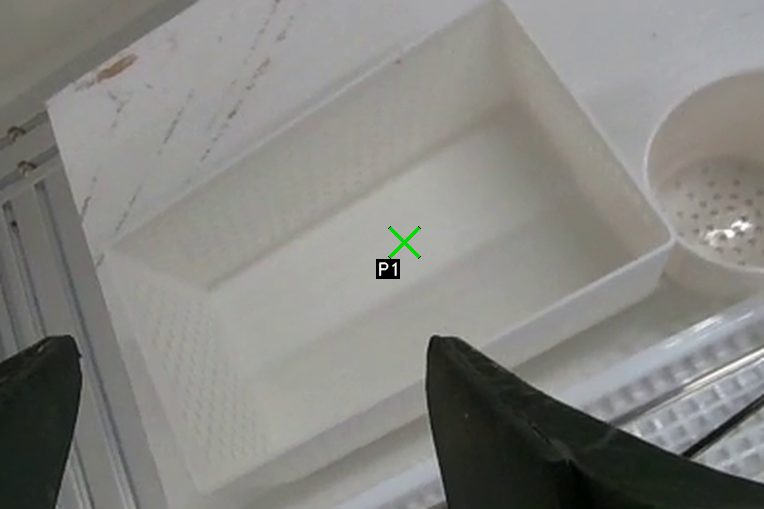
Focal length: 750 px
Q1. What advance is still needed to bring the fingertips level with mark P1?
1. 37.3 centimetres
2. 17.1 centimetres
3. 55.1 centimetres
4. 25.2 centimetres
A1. 2

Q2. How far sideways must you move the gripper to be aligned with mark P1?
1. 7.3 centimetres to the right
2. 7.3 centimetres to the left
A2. 1

